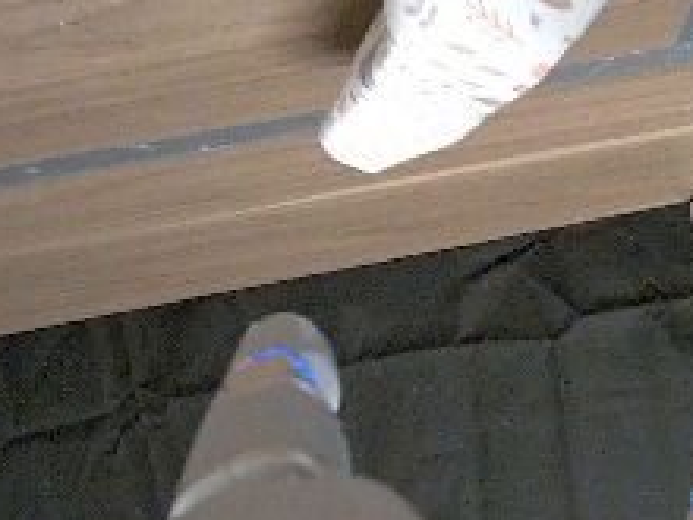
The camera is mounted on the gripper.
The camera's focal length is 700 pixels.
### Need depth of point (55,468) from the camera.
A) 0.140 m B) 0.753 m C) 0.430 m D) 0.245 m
B)

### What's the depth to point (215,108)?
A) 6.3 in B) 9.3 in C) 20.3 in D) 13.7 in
D)

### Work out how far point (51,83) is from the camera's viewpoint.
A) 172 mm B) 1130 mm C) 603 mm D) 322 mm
D)

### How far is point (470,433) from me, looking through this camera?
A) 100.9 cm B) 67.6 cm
B)

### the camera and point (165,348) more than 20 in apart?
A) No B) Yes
B)

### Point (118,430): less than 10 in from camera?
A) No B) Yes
A)

